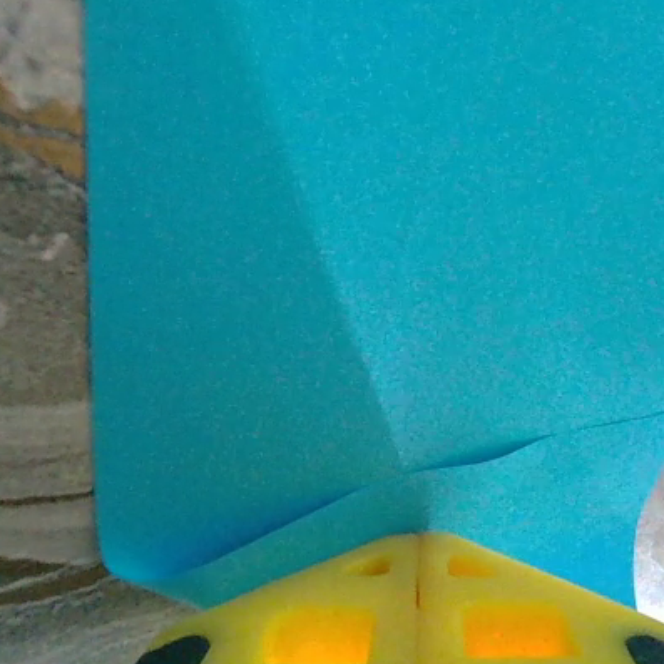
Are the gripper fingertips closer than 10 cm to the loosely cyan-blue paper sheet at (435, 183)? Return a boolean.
true
